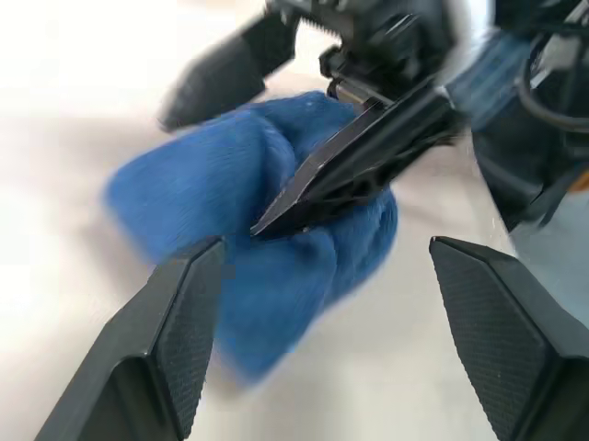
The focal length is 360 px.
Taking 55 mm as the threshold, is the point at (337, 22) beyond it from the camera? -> yes
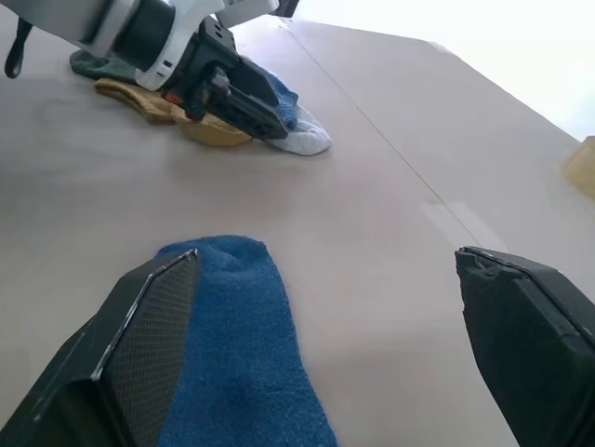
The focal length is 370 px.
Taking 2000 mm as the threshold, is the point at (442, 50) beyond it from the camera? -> no
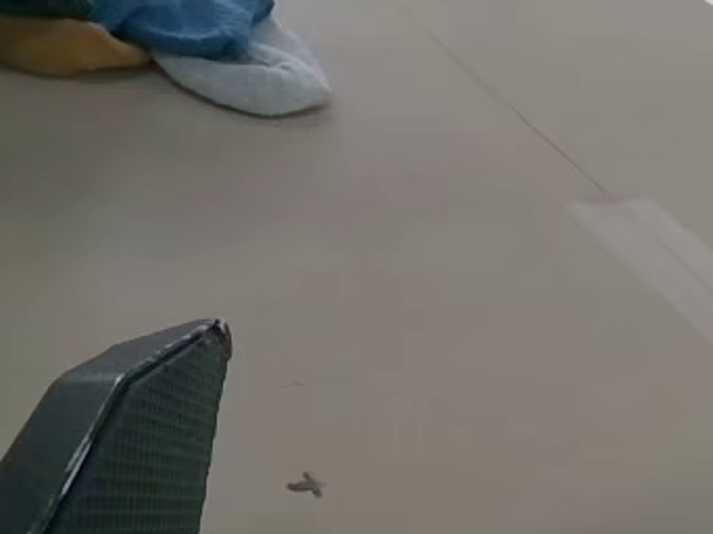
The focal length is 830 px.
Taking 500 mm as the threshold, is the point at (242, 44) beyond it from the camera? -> no
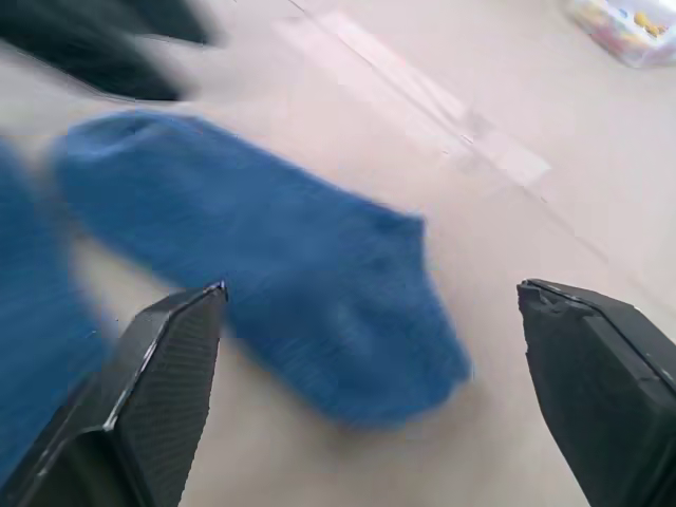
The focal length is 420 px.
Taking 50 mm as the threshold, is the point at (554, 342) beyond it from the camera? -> yes
